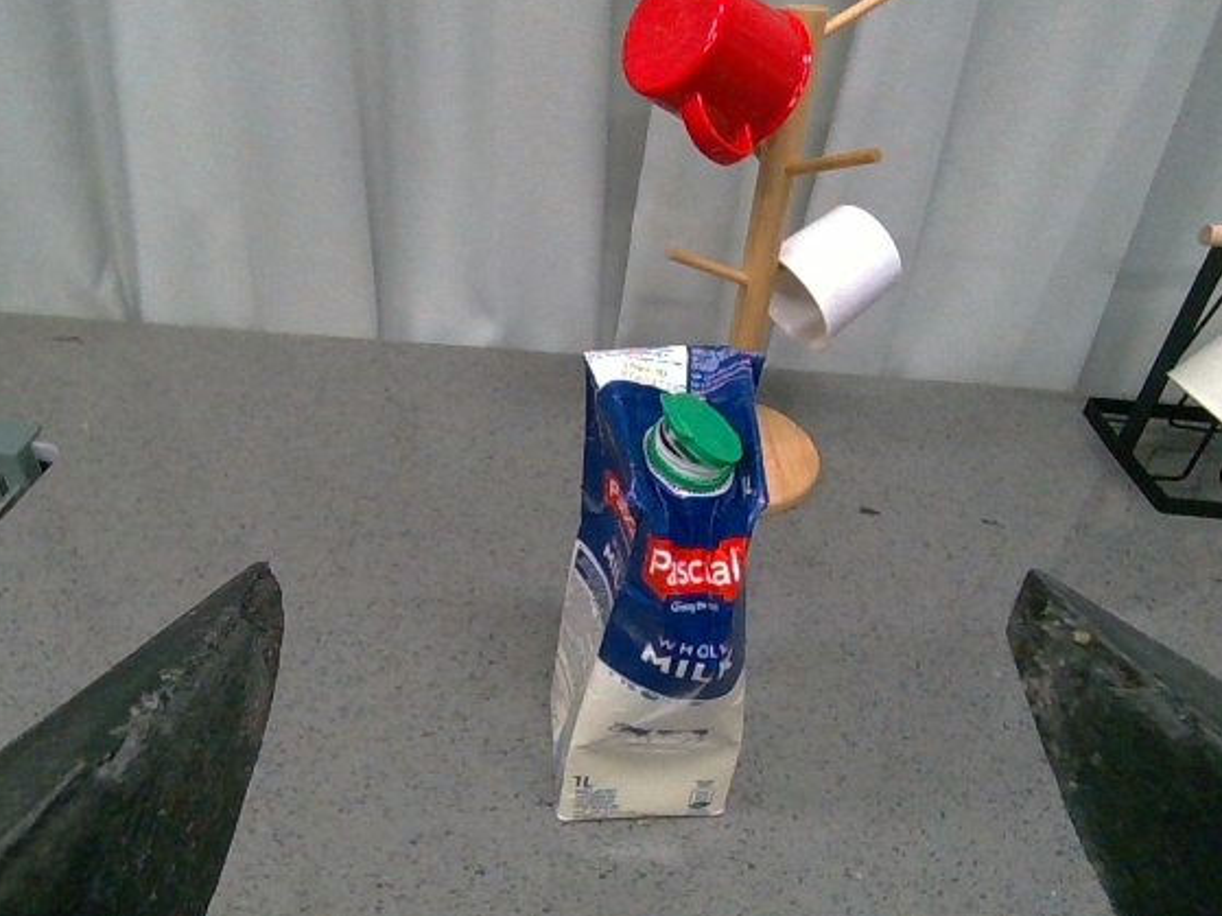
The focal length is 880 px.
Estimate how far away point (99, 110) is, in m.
0.65
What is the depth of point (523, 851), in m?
0.36
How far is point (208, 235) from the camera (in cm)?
69.1
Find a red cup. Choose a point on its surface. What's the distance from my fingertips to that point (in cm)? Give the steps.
Where the fingertips would meet: at (647, 596), depth ≈ 10.2 cm
Red cup: at (713, 53), depth ≈ 40.2 cm
Ahead = object depth − fingertip depth = 40.2 − 10.2 = 30.0 cm
Right of the fingertips ≈ 6.1 cm
Down from the fingertips ≈ -19.6 cm
Total distance = √(ahead² + right² + down²) = √(30.0² + 6.1² + (-19.6)²) = 36.4 cm
